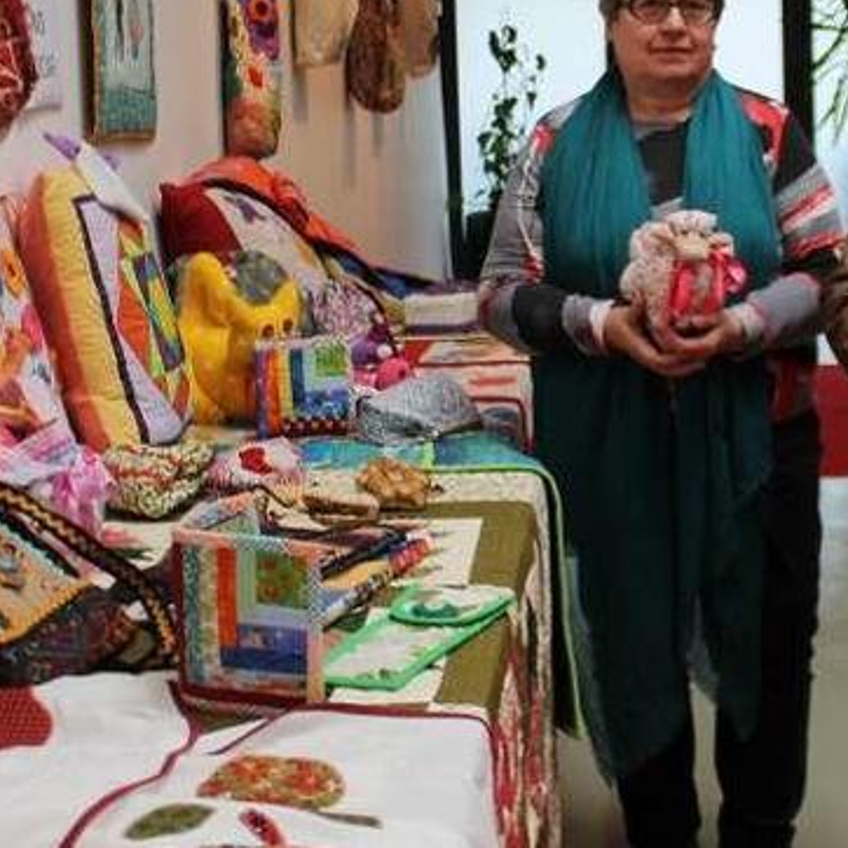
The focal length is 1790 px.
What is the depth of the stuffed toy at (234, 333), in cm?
287.3
